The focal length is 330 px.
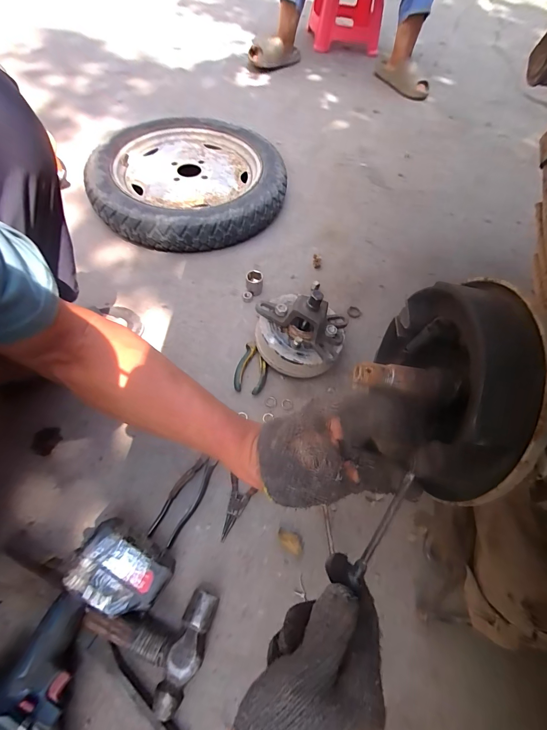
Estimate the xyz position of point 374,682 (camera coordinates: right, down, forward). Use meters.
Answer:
(0.067, 0.209, 0.219)

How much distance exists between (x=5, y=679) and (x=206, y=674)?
0.224 meters

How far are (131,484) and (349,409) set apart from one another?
42.9 centimetres

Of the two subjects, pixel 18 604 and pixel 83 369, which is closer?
pixel 83 369

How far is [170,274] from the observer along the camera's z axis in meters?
0.775

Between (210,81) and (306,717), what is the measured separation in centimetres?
185.3

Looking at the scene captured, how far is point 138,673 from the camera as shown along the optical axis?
1.373 ft

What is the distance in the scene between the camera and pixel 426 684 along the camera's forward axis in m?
0.432

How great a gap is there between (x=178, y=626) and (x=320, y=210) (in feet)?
3.126

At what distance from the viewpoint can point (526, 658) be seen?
441 millimetres

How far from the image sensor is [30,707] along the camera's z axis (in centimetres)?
36.4

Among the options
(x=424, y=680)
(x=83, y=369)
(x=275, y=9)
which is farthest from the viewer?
(x=275, y=9)

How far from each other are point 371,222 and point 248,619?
3.098 feet

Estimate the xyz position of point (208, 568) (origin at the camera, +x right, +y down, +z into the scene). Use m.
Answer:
(-0.094, 0.296, 0.484)

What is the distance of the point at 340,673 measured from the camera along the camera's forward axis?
0.730 feet

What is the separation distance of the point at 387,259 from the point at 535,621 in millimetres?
756

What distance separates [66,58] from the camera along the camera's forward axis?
54.46 inches

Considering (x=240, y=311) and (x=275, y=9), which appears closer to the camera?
(x=240, y=311)

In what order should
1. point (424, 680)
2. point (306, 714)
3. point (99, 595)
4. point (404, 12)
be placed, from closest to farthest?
1. point (306, 714)
2. point (99, 595)
3. point (424, 680)
4. point (404, 12)

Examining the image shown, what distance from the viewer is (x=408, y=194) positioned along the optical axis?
100.6 centimetres

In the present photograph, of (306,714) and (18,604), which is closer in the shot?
(306,714)

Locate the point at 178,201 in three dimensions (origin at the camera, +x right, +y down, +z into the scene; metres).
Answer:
(-0.231, -0.398, 0.809)

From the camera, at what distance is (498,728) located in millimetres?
416
